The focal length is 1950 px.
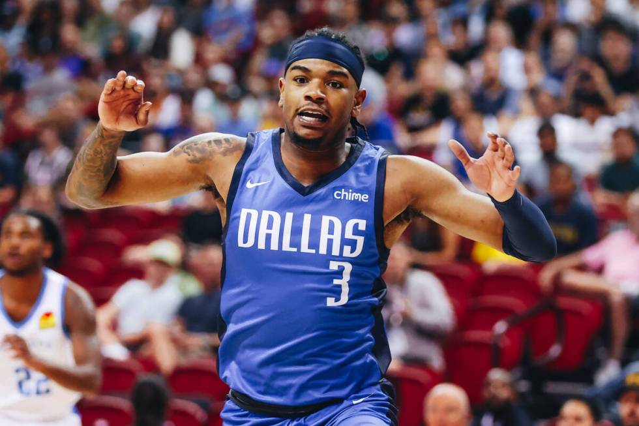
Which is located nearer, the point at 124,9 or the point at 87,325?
the point at 87,325

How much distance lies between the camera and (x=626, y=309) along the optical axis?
1374cm

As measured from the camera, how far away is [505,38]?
21984 millimetres

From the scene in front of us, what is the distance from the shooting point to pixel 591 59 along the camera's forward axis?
66.9 ft

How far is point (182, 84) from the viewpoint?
24906 millimetres

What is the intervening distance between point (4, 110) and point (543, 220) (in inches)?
768

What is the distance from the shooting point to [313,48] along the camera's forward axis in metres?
6.49

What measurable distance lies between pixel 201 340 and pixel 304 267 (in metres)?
8.74

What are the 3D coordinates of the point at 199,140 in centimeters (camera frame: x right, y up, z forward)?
(-42, 25, 678)

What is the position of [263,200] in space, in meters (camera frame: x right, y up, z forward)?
(-0.18, 0.04, 6.44)

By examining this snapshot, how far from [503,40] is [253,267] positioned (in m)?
15.9

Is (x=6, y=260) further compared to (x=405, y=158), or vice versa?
(x=6, y=260)

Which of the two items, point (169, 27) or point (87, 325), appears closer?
point (87, 325)

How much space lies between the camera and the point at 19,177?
21797mm

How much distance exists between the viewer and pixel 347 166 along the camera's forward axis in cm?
662

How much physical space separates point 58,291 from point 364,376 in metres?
3.39

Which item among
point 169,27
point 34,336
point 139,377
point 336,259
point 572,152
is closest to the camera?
point 336,259

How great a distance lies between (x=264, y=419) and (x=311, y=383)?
202 millimetres

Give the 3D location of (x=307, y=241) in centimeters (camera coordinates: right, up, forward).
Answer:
(-4, -9, 628)

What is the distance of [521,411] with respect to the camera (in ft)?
41.1

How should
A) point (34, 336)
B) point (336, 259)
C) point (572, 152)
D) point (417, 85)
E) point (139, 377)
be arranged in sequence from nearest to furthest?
1. point (336, 259)
2. point (34, 336)
3. point (139, 377)
4. point (572, 152)
5. point (417, 85)

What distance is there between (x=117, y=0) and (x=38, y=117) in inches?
264

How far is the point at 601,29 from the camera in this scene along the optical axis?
20844mm
